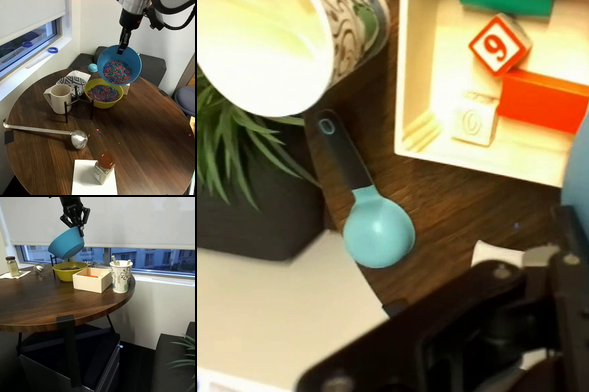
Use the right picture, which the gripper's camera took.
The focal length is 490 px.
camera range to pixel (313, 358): 100.0 centimeters
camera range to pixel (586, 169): 15.2 centimeters
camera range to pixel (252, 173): 110.0 centimeters
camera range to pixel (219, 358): 100.5 centimeters
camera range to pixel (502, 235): 41.2 centimeters
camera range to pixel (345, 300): 114.8 centimeters
